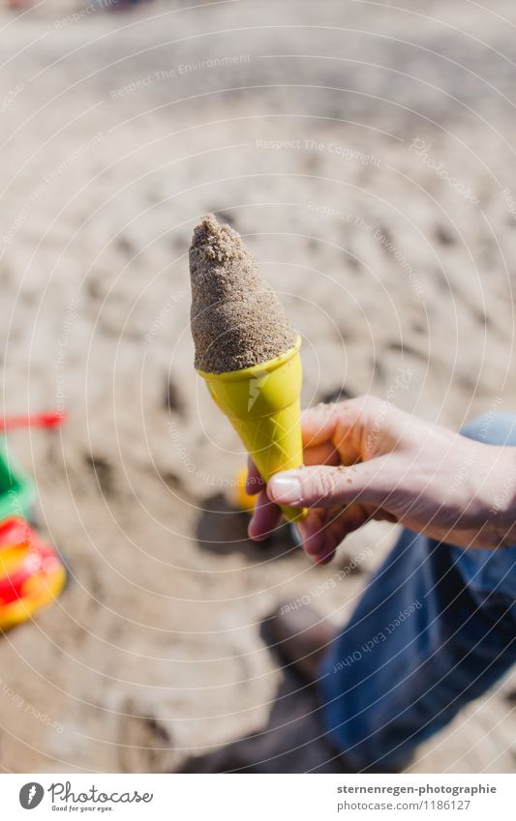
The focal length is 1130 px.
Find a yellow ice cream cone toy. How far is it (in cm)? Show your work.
Location: (265, 413)
Edge pixels: (254, 365), (294, 519)
Apparent span = √((294 - 254)² + (519 - 365)²) = 159 px
Physical span ≈ 10.5 cm
Distance = focal length · physical span / apparent span = 1130 · 10.5 / 159 = 74.6 cm
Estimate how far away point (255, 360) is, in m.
0.702
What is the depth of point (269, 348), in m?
0.707
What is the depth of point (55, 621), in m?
1.072
